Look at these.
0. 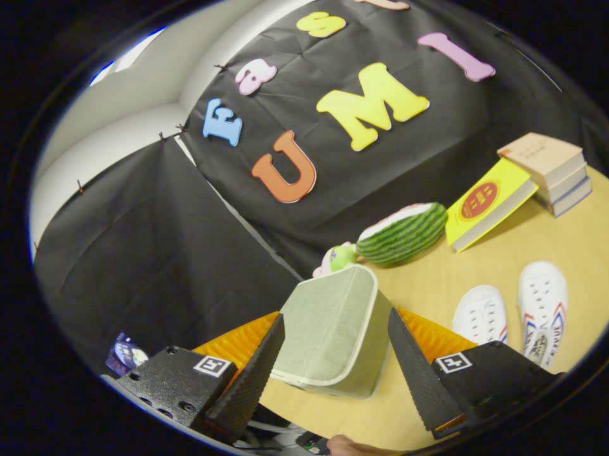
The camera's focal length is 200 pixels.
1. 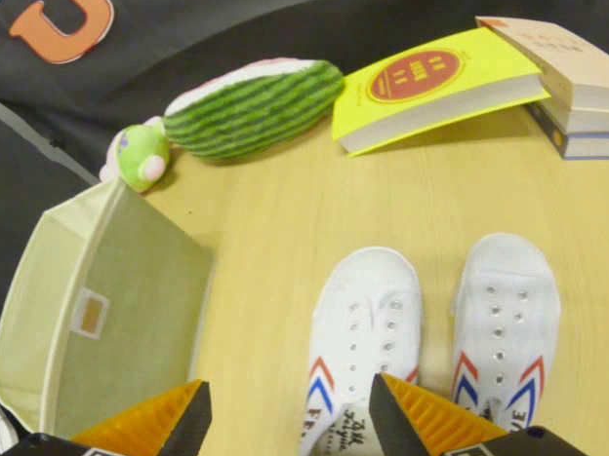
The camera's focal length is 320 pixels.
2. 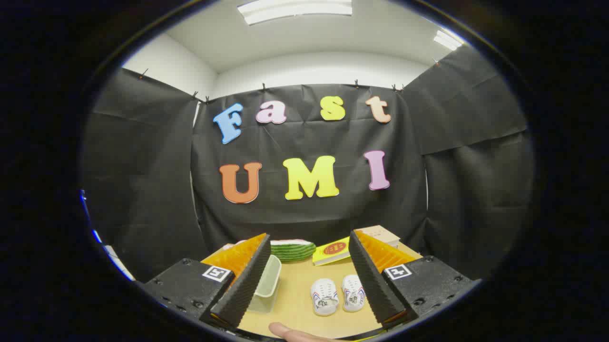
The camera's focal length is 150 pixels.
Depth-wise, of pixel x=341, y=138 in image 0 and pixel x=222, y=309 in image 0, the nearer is pixel x=341, y=138 in image 0.
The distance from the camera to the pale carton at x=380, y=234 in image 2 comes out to 72.6 centimeters.
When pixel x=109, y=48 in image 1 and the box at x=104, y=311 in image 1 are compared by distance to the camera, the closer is the box at x=104, y=311 in image 1.
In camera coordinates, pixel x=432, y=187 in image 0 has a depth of 62.8 centimeters.
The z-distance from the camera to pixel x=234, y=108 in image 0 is 82.6 centimeters.
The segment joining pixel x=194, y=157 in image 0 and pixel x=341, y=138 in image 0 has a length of 99.1 centimeters.
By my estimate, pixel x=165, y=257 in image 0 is 86.6 centimeters from the camera.
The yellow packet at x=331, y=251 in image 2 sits 70.1 centimeters from the camera.
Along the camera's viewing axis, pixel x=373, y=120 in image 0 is 60.7 centimeters out.
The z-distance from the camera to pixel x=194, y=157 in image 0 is 113.4 centimeters.
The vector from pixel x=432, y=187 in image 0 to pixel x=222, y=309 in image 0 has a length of 114.4 centimeters.
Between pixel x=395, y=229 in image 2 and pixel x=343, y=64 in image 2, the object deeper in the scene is pixel x=343, y=64 in image 2.
